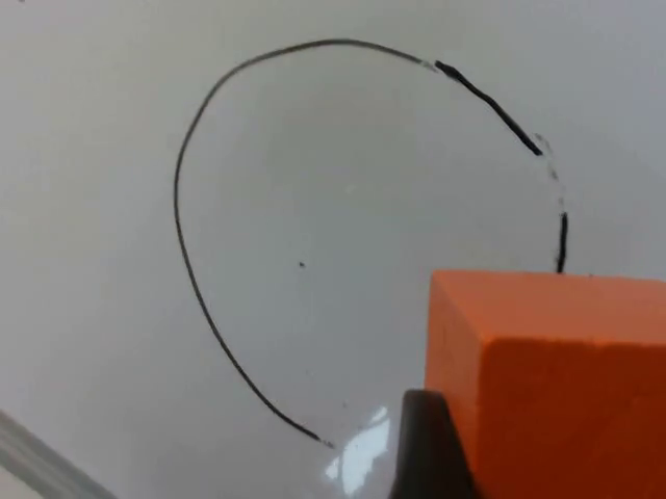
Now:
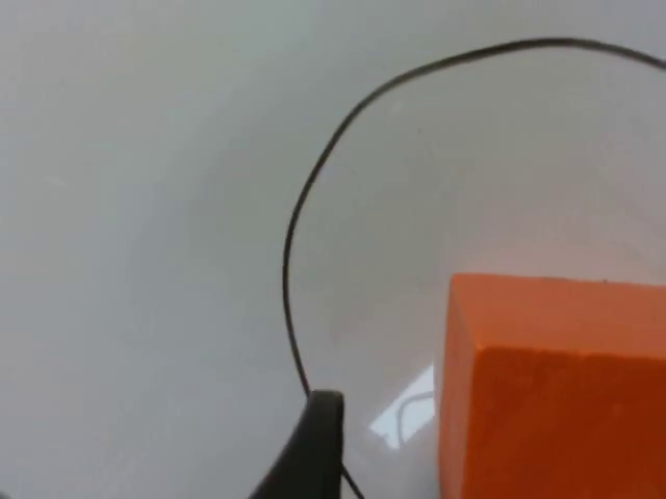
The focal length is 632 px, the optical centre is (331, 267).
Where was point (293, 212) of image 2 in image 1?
[182, 154]
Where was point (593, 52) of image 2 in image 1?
[362, 51]
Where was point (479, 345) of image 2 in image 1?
moved
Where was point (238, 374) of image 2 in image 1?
[145, 270]
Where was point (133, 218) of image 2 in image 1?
[72, 161]
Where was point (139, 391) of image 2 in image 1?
[73, 286]
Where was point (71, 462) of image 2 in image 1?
[20, 343]
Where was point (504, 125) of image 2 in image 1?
[313, 95]
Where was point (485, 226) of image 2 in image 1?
[305, 160]
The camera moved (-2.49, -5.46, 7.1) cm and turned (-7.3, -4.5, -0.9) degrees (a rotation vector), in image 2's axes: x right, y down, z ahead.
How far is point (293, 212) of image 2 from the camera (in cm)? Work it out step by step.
Match in image 1: (182, 154)
Lens distortion: small
Corrected for the turn = (182, 154) rotated by (7.3, 4.5, 0.9) degrees = (232, 69)
Disparity in y = 69 - 212 = -143 px
Pixels from centre = 69 - 267 = -198 px
Depth = (focal length × move down - pixels from centre × move ahead) / disparity = (632 × (-5.46) - (-198) × 7.1) / (-143) = (-3450.72 - (-1405.8)) / (-143) = -2044.92 / (-143) = 14.3 cm
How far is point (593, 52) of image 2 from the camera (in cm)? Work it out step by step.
Match in image 1: (362, 51)
Lens distortion: small
Corrected for the turn = (362, 51) rotated by (7.3, 4.5, 0.9) degrees = (419, -45)
Disparity in x = 419 - 593 = -174 px
Pixels from centre = 419 - 331 = 88 px
Depth = (focal length × move right - pixels from centre × move ahead) / disparity = (632 × (-2.49) - 88 × 7.1) / (-174) = (-1573.68 - 624.8) / (-174) = -2198.48 / (-174) = 12.6 cm
